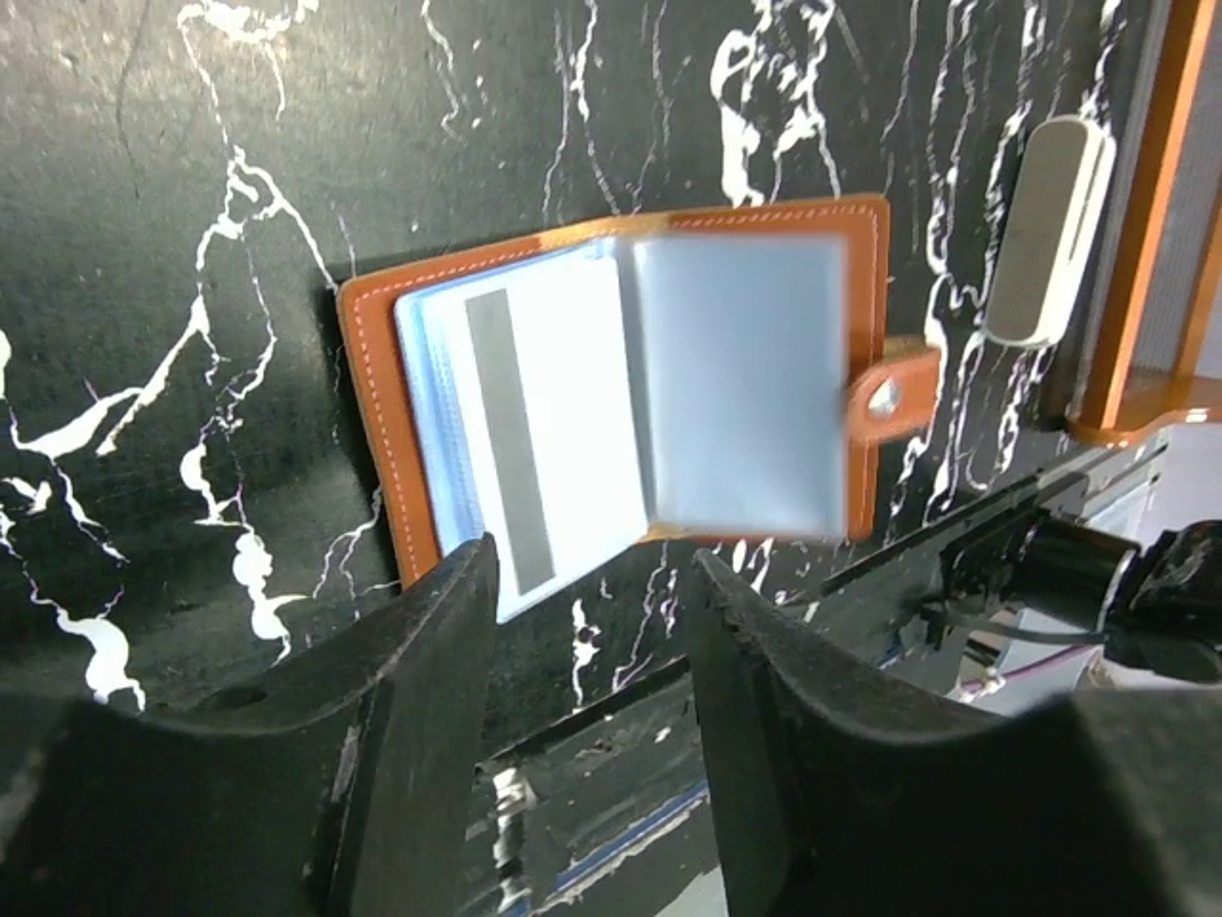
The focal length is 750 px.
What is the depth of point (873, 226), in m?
0.188
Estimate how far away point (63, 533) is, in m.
0.147
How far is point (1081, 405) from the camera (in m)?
0.475
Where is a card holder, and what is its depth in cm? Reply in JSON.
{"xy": [715, 434], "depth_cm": 21.3}
